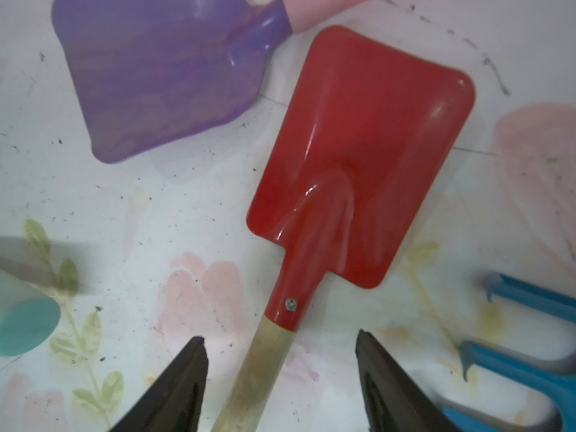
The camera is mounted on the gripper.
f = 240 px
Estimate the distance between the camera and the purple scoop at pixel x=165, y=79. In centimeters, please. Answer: 11.2 centimeters.
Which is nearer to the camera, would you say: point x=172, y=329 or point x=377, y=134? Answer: Point x=377, y=134.
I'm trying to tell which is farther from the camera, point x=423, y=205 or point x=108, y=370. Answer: Point x=108, y=370.
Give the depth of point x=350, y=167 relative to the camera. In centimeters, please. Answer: 10.5 centimeters.
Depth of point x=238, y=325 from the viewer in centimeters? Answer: 12.8 centimeters.
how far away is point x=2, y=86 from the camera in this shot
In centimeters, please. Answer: 13.4 centimeters.
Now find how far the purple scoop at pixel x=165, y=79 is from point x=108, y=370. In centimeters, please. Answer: 15.6 centimeters.
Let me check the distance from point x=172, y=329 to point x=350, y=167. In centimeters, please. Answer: 12.3 centimeters.
